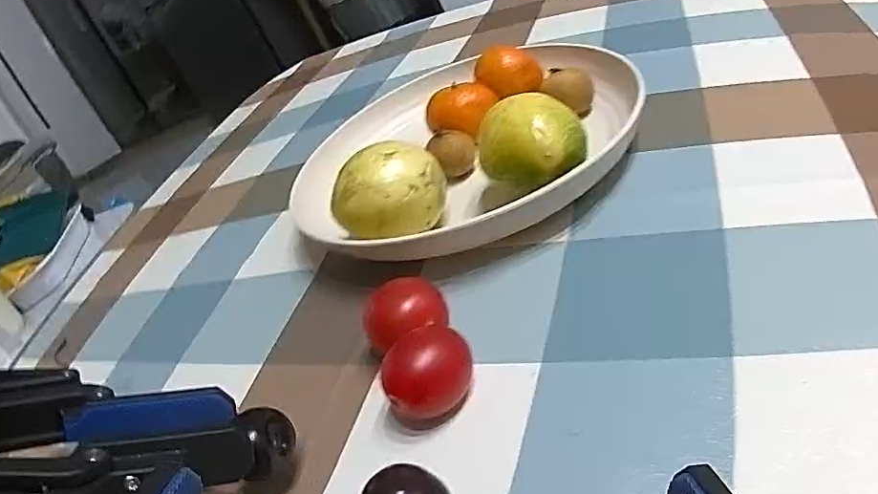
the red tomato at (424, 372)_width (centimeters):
3.0
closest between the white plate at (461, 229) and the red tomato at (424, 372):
red tomato
